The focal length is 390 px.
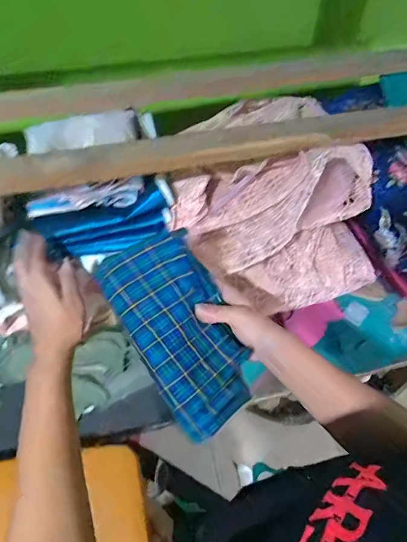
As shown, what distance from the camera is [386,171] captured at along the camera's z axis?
592 mm

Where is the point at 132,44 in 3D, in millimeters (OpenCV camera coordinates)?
(-209, -669, 1163)

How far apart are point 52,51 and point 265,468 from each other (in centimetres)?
141.1

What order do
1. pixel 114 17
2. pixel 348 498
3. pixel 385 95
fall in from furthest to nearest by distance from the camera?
1. pixel 114 17
2. pixel 385 95
3. pixel 348 498

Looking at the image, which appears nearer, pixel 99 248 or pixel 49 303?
pixel 49 303

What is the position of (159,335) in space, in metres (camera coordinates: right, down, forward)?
(-0.041, 0.060, 0.371)

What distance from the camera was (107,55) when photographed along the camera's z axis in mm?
1195

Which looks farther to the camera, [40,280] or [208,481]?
[208,481]

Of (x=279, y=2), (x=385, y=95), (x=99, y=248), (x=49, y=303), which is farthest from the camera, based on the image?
(x=279, y=2)

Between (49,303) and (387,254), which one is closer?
(49,303)

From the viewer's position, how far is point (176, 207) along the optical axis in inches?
20.34

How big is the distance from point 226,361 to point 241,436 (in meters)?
1.03

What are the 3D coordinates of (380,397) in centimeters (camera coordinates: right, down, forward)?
(18.1, 13.0, 40.4)

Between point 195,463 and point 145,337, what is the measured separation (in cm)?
101.1

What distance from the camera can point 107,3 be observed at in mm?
1080

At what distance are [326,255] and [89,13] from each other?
1.00 metres

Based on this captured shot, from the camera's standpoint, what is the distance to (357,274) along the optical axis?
56.9 centimetres

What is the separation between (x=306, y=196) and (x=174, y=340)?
0.803ft

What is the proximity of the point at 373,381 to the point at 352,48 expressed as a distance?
717 mm

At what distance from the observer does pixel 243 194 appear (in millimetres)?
551

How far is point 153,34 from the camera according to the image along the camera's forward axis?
3.693 feet

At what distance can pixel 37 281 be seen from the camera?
41.4 centimetres

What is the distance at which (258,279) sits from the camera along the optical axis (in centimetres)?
52.5
